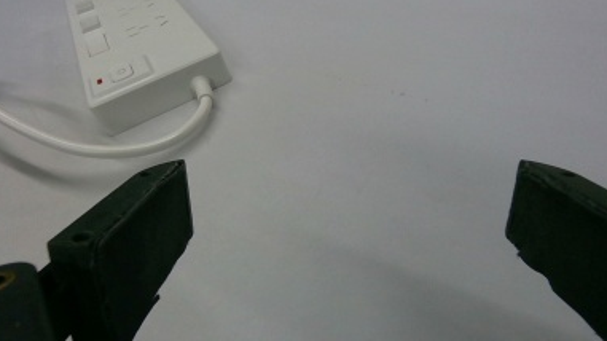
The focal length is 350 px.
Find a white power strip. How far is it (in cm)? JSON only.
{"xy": [137, 47], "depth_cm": 24.0}
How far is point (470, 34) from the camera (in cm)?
24.0
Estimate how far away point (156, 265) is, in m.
0.075
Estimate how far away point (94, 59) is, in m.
0.237
